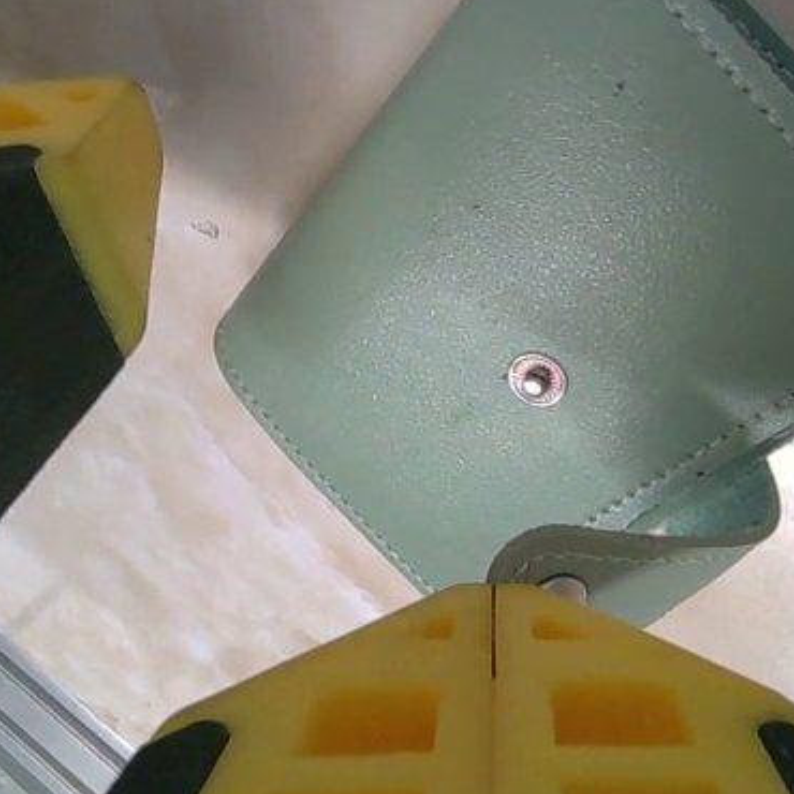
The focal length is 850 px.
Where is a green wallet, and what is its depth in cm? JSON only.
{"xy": [612, 247], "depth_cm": 10.7}
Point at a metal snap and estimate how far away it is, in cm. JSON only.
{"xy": [537, 376], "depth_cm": 11.9}
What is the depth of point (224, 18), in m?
0.15
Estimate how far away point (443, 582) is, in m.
0.14
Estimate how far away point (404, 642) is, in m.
0.08
